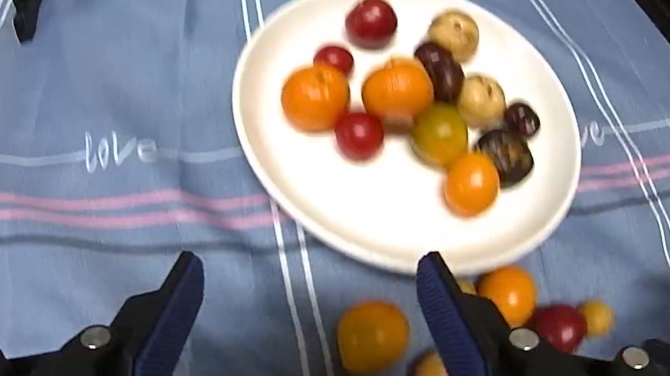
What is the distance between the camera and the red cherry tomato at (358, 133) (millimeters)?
255 mm

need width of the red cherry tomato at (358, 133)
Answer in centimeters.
3.1 cm

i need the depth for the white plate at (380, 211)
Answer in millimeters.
253 mm

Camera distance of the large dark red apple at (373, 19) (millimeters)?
307 mm

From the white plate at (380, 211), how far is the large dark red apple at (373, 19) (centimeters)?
15.2 cm

